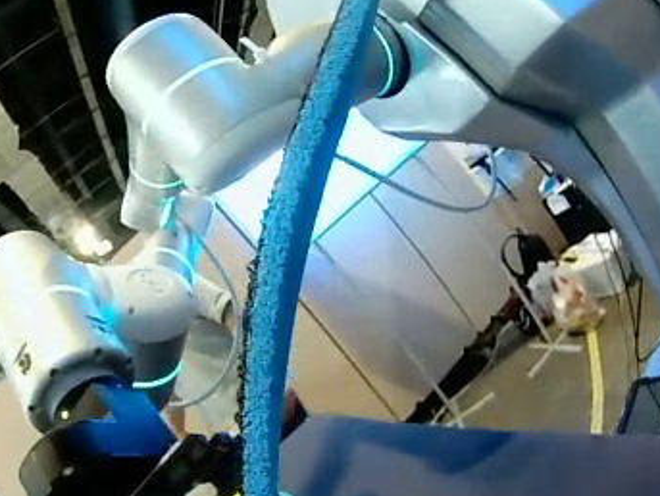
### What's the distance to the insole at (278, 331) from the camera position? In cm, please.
6.6 centimetres

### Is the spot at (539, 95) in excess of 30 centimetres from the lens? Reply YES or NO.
YES

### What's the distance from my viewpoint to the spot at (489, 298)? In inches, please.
103.3 inches

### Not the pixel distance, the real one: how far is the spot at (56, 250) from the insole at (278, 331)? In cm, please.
32.5 centimetres

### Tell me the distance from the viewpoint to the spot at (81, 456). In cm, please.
15.1 centimetres

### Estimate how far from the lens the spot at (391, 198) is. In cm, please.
258.4 centimetres

